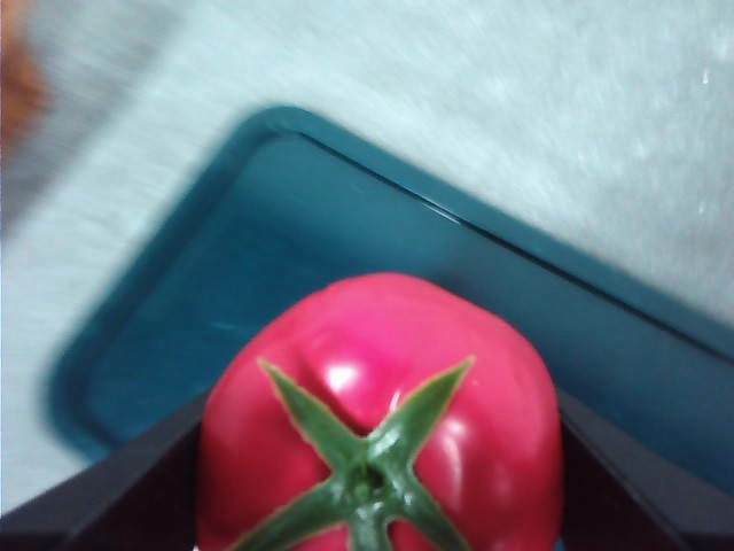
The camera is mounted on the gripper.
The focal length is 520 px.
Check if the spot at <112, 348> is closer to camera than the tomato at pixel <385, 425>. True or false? False
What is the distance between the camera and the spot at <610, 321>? About 19.1 centimetres
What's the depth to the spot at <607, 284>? About 19.3 centimetres
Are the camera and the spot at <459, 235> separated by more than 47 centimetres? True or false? False
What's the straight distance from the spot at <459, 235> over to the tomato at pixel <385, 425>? About 14.3 centimetres
